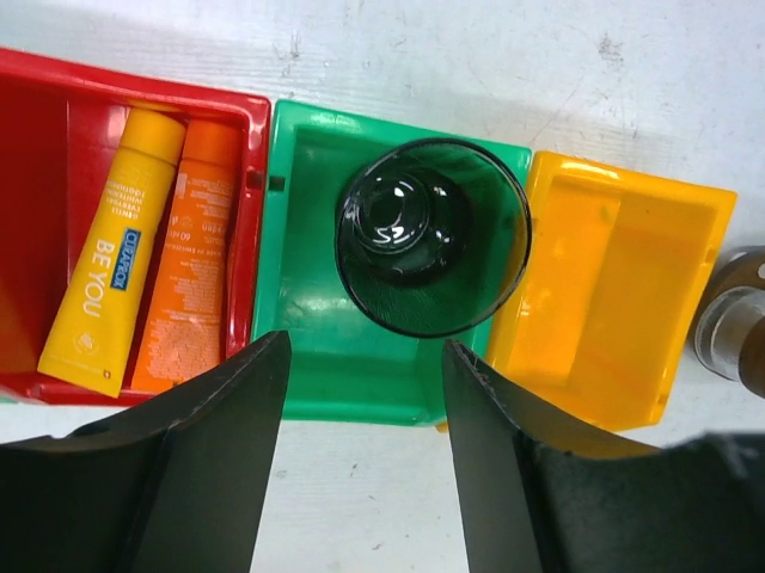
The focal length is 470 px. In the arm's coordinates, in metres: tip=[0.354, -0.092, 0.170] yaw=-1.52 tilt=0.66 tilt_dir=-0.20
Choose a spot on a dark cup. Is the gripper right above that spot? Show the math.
Dark cup: at (434, 232)
Where the gripper would land: (329, 259)
Offset right in the image ~ 0.058 m
Offset up in the image ~ 0.020 m
Image right, in the arm's axes = (cos(yaw), sin(yaw)) = (cos(-1.52), sin(-1.52)) = (0.051, -0.999)
Image up, in the arm's axes = (-sin(yaw), cos(yaw)) = (0.999, 0.051)
Move = offset right * image right + offset up * image up = 0.058 * (0.051, -0.999) + 0.020 * (0.999, 0.051) = (0.023, -0.057) m
New position = tip + move = (0.354, -0.092) + (0.023, -0.057) = (0.377, -0.149) m
Length of the move = sqrt(0.023**2 + (-0.057)**2) = 0.061 m
Lined up (within 0.02 m)? 0.061 >= 0.02, so no
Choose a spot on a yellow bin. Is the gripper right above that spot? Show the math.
Yellow bin: at (591, 331)
Where the gripper would land: (329, 259)
Offset right in the image ~ 0.182 m
Offset up in the image ~ -0.054 m
Image right, in the arm's axes = (cos(yaw), sin(yaw)) = (cos(-1.52), sin(-1.52)) = (0.051, -0.999)
Image up, in the arm's axes = (-sin(yaw), cos(yaw)) = (0.999, 0.051)
Move = offset right * image right + offset up * image up = 0.182 * (0.051, -0.999) + (-0.054) * (0.999, 0.051) = (-0.045, -0.185) m
New position = tip + move = (0.354, -0.092) + (-0.045, -0.185) = (0.309, -0.277) m
Length of the move = sqrt((-0.045)**2 + (-0.185)**2) = 0.190 m
Lined up (within 0.02 m)? 0.190 >= 0.02, so no
